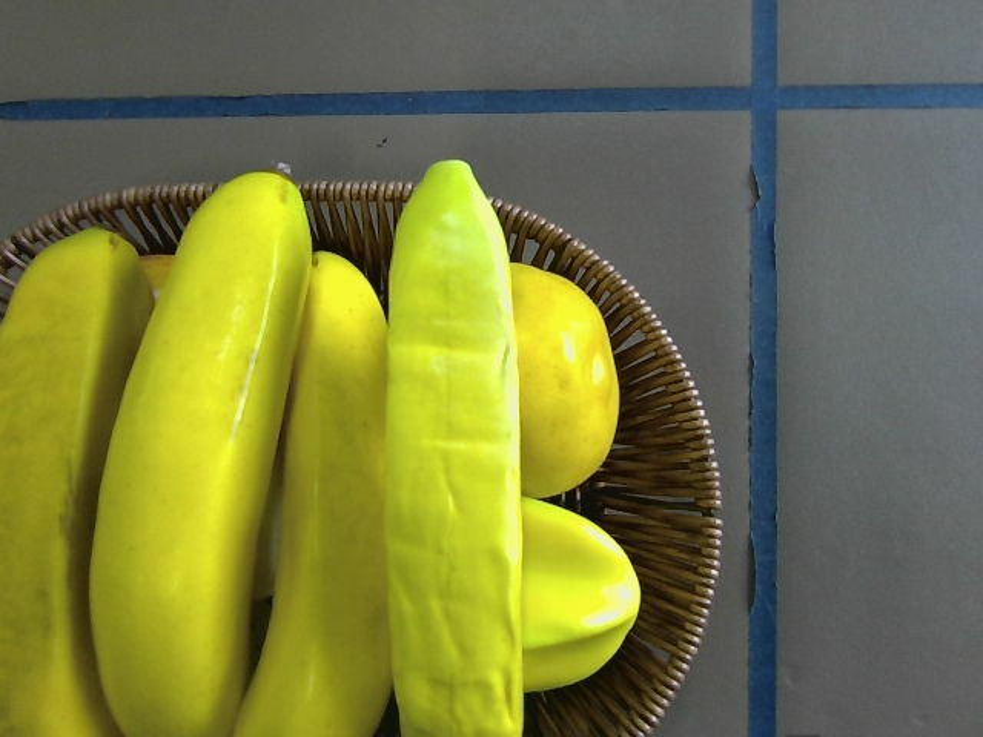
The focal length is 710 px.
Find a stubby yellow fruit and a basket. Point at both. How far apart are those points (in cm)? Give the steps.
Stubby yellow fruit: pixel (569, 375), depth ~ 21.7 cm
Basket: pixel (653, 495), depth ~ 25.9 cm
Offset across the image ~ 5.7 cm
Depth offset = 25.9 - 21.7 = 4.2 cm
Straight-line distance = sqrt(offset across the image**2 + depth offset**2) = sqrt(5.7**2 + 4.2**2) = 7.1 cm
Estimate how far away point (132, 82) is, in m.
0.323
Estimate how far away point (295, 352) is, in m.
0.215
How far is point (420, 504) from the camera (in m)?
0.170
